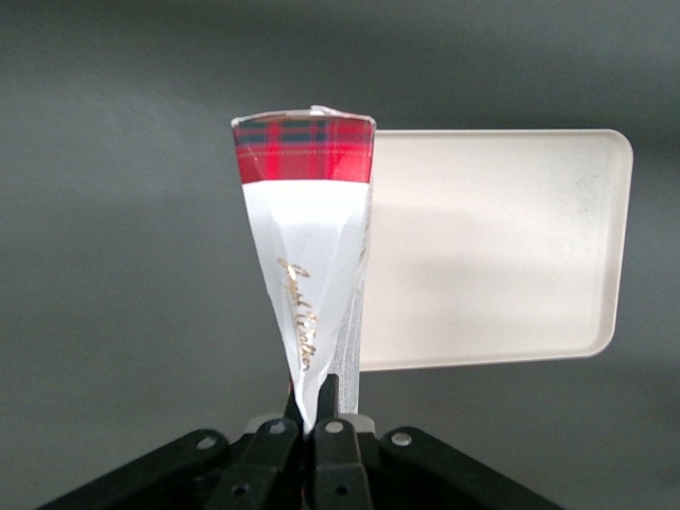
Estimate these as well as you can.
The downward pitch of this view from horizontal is 80 degrees.
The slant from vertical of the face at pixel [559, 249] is 89 degrees.
